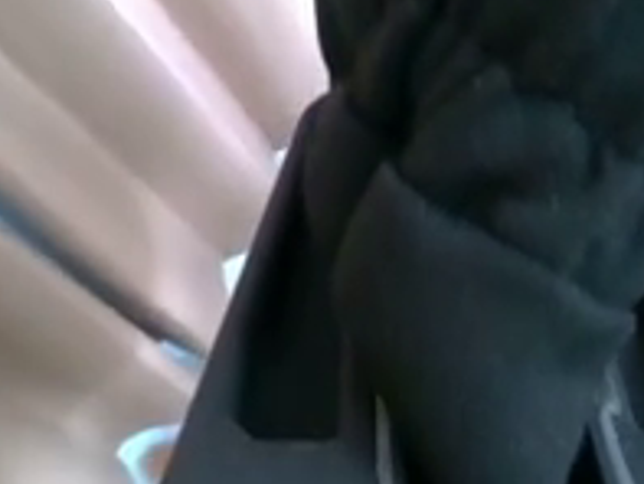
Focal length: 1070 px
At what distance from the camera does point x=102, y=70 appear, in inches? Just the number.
40.9
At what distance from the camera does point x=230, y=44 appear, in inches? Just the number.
48.6
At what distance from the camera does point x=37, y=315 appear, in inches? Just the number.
42.4
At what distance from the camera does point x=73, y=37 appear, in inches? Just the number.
39.0
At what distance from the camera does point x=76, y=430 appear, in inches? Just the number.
50.1
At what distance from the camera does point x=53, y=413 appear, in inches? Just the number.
48.5
